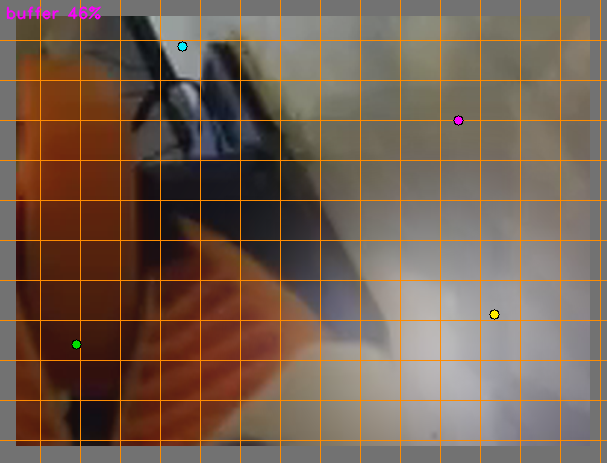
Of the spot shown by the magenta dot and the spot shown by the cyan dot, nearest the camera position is the spot shown by the magenta dot.
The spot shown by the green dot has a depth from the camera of 7 inches.
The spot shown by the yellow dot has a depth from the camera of 15 inches.
